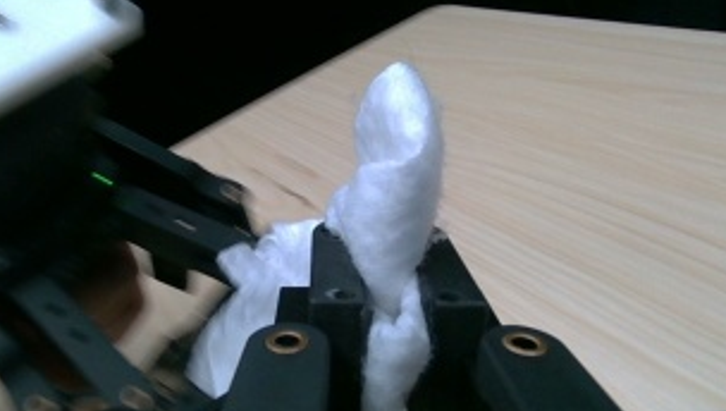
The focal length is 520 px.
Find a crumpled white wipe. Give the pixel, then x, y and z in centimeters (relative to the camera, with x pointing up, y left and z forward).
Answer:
(395, 173), at (0.5, -0.5, 8.4)

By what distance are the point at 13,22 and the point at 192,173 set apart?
0.072 m

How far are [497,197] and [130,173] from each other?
0.749ft

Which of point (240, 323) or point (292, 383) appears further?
point (240, 323)

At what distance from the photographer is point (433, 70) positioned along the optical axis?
0.498 m

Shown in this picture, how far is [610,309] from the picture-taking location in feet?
0.816

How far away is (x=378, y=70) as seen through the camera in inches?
20.75

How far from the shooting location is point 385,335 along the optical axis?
0.079 m

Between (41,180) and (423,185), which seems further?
(41,180)

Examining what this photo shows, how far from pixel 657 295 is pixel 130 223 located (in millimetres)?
232

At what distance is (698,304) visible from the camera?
0.791 ft

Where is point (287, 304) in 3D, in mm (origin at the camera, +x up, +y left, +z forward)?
(-17, 13, 90)

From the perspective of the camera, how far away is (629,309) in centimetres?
24.7

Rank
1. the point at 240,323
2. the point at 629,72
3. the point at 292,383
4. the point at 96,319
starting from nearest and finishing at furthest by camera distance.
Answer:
the point at 292,383 → the point at 240,323 → the point at 96,319 → the point at 629,72

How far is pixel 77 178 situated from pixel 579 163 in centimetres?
29.0

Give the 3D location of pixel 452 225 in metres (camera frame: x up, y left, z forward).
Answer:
(-0.012, -0.053, 0.318)

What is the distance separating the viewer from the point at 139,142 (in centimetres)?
16.8

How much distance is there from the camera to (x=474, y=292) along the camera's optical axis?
0.080 metres
